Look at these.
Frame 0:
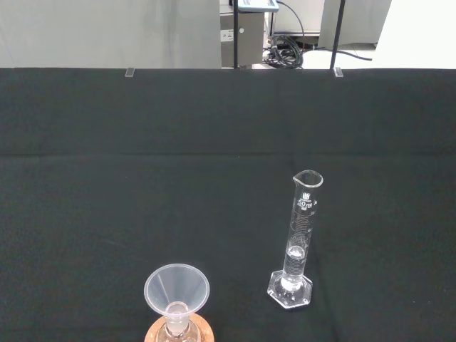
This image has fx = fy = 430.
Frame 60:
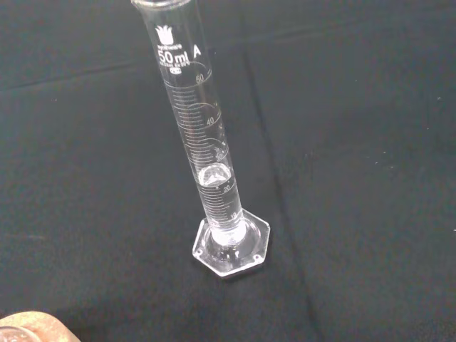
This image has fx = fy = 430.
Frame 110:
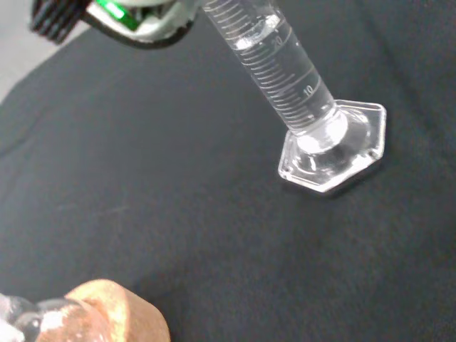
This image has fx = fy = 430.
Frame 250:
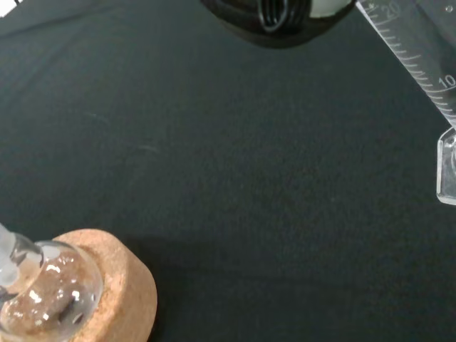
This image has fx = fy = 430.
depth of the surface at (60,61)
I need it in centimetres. 48.8 cm
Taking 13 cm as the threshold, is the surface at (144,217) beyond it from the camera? yes
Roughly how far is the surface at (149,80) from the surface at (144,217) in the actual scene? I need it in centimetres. 16.0 cm
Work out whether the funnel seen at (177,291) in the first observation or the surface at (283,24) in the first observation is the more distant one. the surface at (283,24) in the first observation
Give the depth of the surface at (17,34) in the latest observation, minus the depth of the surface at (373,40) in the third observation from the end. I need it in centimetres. 10.6 cm
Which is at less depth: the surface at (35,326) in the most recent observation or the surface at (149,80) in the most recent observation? the surface at (35,326) in the most recent observation
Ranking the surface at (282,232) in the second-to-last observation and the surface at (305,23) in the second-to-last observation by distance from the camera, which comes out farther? the surface at (305,23) in the second-to-last observation
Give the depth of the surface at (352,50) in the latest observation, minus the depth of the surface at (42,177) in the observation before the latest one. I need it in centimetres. -16.2 cm
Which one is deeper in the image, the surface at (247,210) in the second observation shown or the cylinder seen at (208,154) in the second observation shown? the surface at (247,210) in the second observation shown
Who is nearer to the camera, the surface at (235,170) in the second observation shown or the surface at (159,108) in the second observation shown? the surface at (235,170) in the second observation shown
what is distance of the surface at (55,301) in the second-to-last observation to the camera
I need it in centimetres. 20.6 cm
